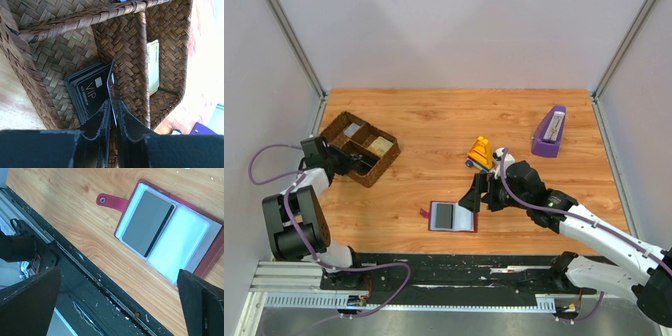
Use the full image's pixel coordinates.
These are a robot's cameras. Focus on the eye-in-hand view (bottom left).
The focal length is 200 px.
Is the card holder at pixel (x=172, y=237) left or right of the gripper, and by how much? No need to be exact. right 7 centimeters
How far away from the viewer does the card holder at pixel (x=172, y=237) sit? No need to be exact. 27 centimeters
